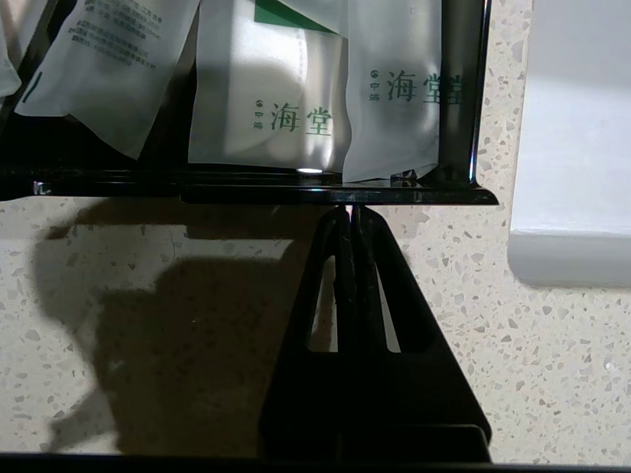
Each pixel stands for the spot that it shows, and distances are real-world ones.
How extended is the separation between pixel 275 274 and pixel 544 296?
0.12 metres

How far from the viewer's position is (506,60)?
168 millimetres

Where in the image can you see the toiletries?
[272, 98]

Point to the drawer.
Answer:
(328,194)

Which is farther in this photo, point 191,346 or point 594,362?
point 594,362

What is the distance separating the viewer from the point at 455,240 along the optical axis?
17.3cm

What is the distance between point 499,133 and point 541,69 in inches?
7.56

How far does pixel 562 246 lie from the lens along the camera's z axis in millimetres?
270

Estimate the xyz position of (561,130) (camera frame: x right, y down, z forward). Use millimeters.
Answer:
(185, -80, 319)

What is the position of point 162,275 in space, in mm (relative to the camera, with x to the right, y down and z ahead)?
(-58, 15, 160)

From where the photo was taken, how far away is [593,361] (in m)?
0.19

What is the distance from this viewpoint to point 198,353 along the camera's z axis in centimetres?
16.6

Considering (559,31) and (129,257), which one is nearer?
(129,257)

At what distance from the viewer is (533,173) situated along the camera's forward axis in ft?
1.03

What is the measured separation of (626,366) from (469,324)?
0.262 ft

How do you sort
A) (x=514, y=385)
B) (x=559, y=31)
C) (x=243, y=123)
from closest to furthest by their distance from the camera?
(x=243, y=123) → (x=514, y=385) → (x=559, y=31)

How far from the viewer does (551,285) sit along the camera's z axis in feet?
0.60

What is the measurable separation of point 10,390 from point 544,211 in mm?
333

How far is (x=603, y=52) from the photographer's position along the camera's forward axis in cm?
32.5
